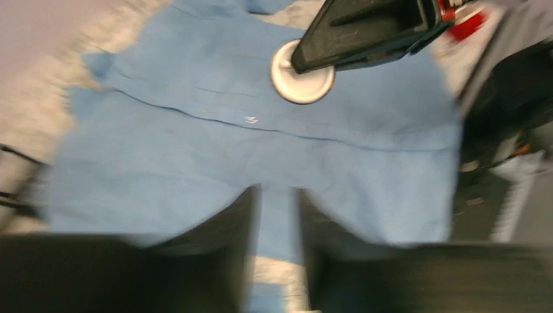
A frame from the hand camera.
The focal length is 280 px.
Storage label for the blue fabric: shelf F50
Q: Who is nearer to the camera, pixel (179, 193) or the point at pixel (302, 84)?
A: The point at pixel (302, 84).
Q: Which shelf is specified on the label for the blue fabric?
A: Shelf F50
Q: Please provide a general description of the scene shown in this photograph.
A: A piece of light blue fabric, crossed by a dark seam or crease line, is spread over a pale, mottled surface. A dark tool-like object and a round, whitish disc appear above the fabric, with assorted dark items along the right side. Blurred dark gripper fingers are visible at the bottom edge.
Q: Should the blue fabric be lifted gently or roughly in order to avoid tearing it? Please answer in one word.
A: Gently
